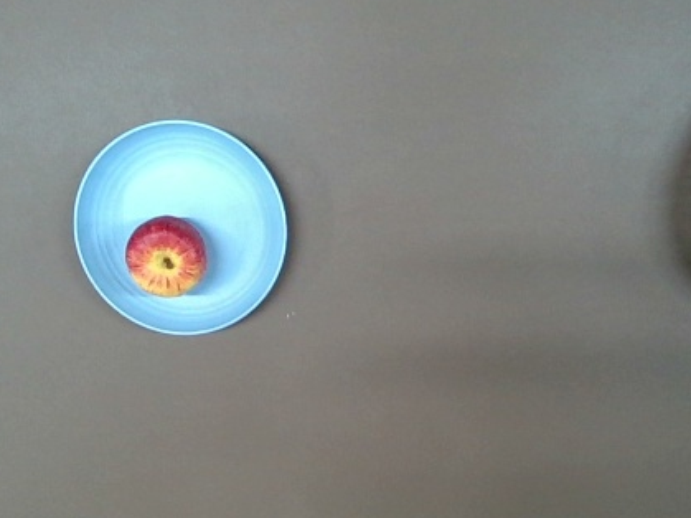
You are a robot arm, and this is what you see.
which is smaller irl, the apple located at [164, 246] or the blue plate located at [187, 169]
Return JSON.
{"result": "apple"}
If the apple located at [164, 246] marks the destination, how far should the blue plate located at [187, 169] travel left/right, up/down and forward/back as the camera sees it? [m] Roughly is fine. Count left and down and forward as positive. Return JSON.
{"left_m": 0.01, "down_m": 0.08, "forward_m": -0.04}
